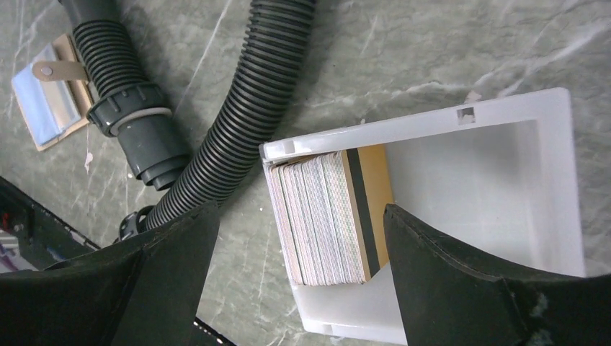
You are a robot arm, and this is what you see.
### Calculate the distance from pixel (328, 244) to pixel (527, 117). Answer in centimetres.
I get 12.8 centimetres.

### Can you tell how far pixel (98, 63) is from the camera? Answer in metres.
It's roughly 0.277 metres from the lens.

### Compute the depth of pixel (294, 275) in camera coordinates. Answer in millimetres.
About 220 millimetres.

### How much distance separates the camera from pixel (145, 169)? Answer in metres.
I'd say 0.277 metres.

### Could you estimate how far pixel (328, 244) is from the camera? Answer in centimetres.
20.2 centimetres, roughly.

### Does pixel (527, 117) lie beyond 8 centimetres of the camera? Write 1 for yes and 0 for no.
1

